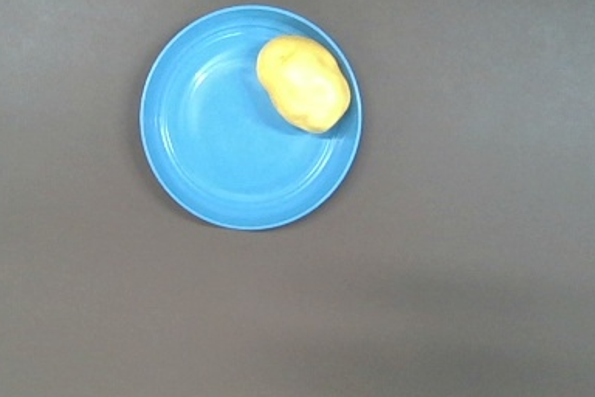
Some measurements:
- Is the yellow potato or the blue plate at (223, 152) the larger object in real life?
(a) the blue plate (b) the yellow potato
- a
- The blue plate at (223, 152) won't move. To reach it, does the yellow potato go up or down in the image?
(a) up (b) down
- b
